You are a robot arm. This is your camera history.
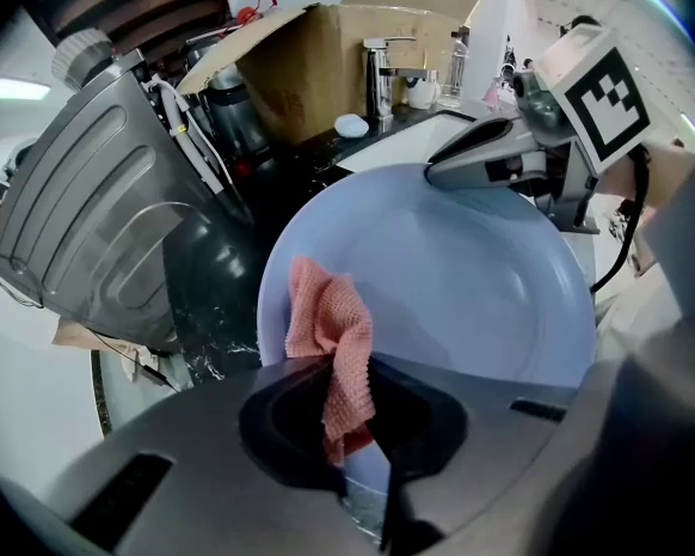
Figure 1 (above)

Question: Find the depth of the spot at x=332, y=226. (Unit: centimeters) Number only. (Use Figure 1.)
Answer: 15.0

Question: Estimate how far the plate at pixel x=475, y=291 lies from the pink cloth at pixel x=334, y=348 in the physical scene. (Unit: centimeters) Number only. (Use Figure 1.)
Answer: 12.7

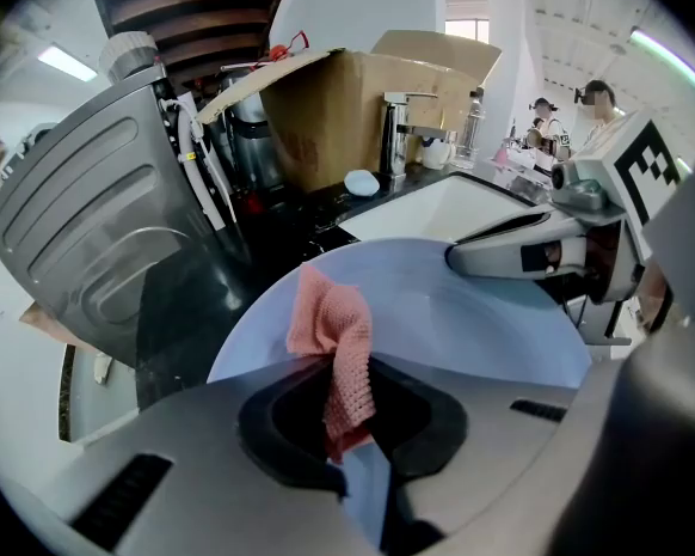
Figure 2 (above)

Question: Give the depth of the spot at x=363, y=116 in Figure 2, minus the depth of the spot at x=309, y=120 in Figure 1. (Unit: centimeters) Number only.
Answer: -9.9

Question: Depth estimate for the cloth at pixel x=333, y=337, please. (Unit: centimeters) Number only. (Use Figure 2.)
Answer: 10.6

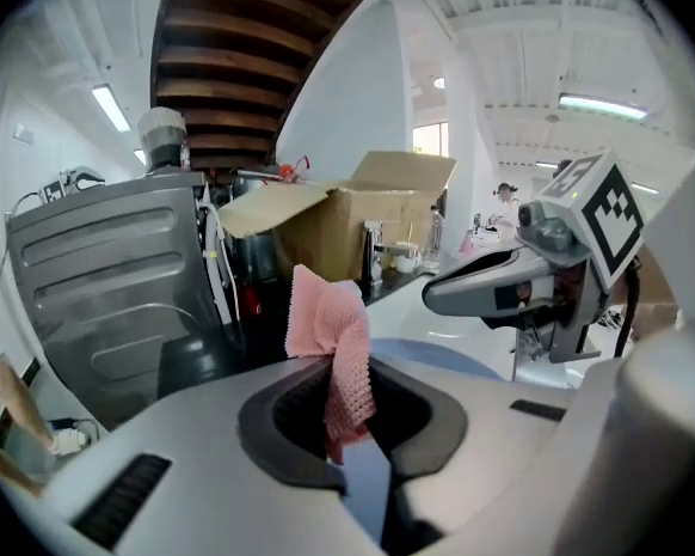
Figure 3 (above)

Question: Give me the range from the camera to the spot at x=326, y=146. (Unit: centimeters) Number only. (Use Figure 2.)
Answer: 35.4

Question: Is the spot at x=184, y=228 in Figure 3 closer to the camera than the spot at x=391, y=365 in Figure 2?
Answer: No

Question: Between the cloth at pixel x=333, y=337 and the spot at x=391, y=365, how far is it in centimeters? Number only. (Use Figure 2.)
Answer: 3.8

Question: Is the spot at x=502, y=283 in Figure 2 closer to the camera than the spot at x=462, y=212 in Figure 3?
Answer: Yes

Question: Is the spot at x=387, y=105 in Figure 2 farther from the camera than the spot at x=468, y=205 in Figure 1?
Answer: Yes

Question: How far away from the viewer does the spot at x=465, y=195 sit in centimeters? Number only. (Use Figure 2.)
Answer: 38.4

